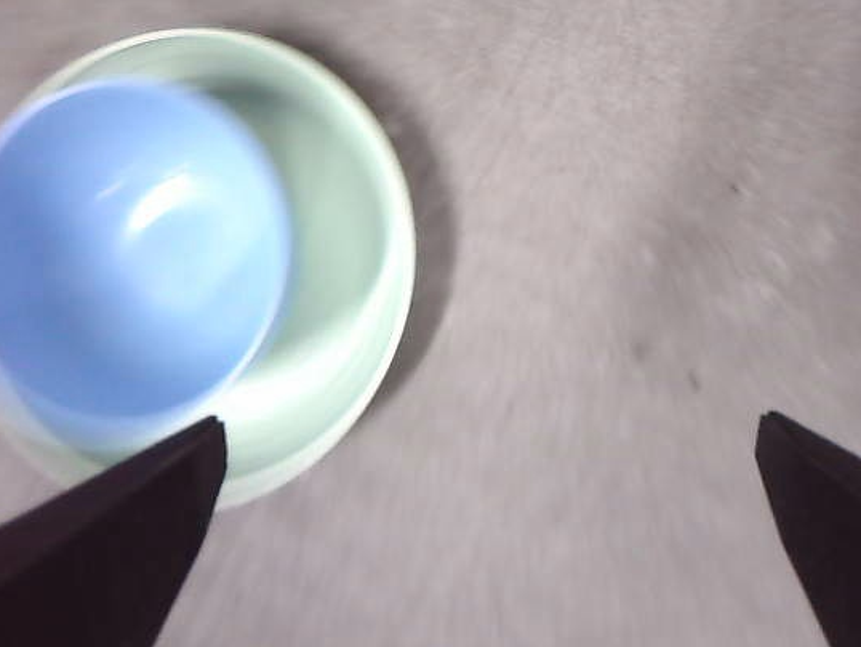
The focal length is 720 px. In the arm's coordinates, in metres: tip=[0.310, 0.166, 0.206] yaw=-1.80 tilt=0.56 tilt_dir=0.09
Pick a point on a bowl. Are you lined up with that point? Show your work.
Bowl: pixel (132, 221)
Where the gripper would land: (574, 403)
Error right in the image ≈ -0.189 m
Error up in the image ≈ 0.076 m
Image right, in the arm's axes = (cos(yaw), sin(yaw)) = (cos(-1.80), sin(-1.80)) = (-0.227, -0.974)
Image up, in the arm's axes = (-sin(yaw), cos(yaw)) = (0.974, -0.227)
Move = error right * image right + error up * image up = -0.189 * (-0.227, -0.974) + 0.076 * (0.974, -0.227) = (0.117, 0.167) m
New position = tip + move = (0.310, 0.166) + (0.117, 0.167) = (0.427, 0.333) m
Length of the move = sqrt(0.117^2 + 0.167^2) = 0.204 m
Lined up (within 0.02 m)? 0.204 >= 0.02, so no
